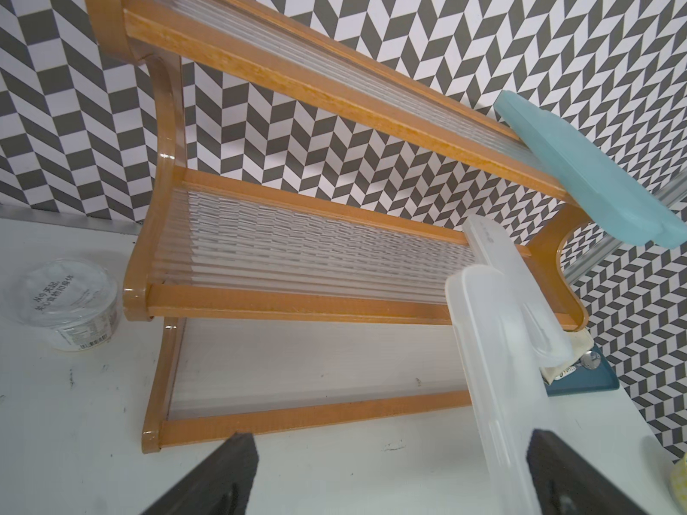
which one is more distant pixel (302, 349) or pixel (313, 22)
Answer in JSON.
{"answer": "pixel (302, 349)"}

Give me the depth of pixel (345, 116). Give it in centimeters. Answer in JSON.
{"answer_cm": 16.7}

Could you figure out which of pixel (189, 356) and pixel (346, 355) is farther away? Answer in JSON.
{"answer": "pixel (346, 355)"}

